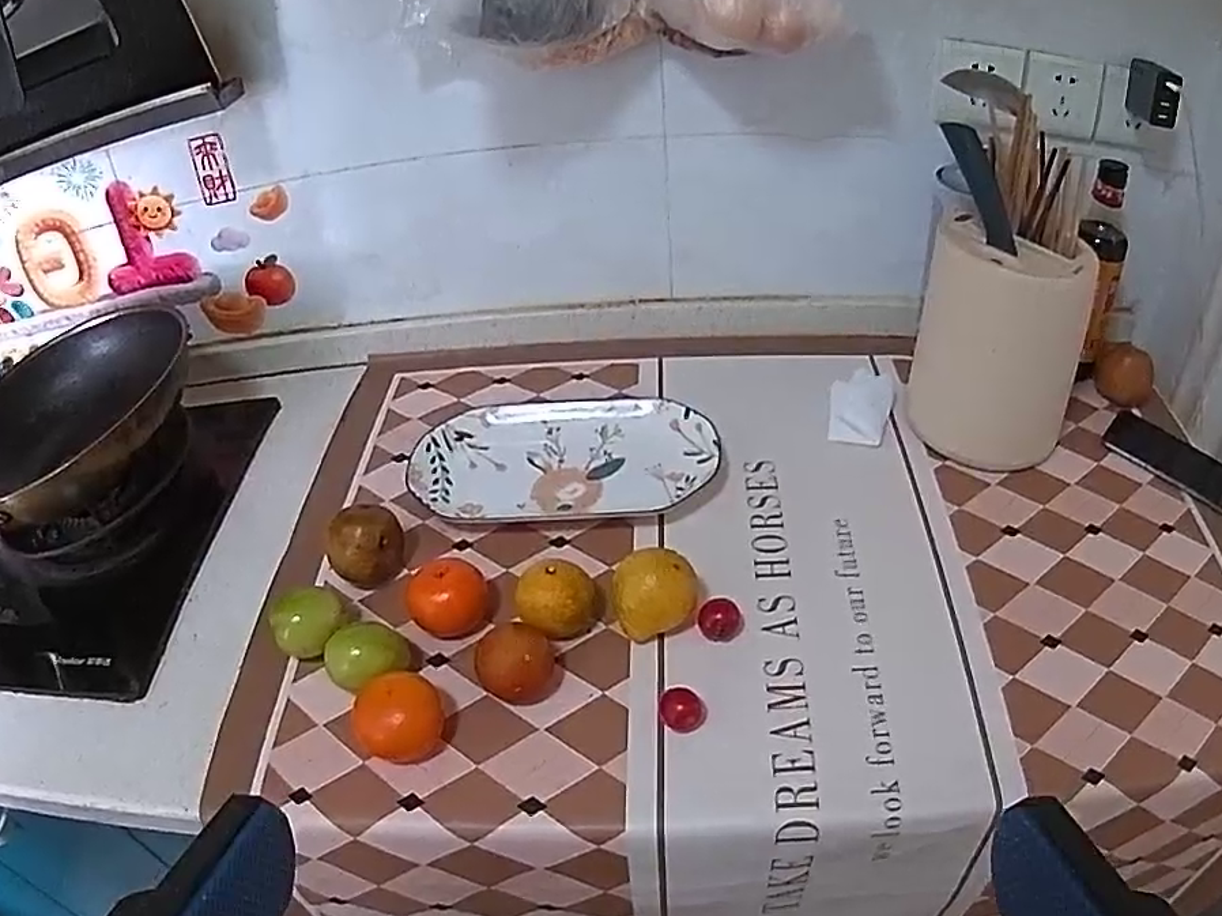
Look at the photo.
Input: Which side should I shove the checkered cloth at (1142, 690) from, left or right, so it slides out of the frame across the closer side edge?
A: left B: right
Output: A: left
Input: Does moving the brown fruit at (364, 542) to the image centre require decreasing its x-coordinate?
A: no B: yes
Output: A: no
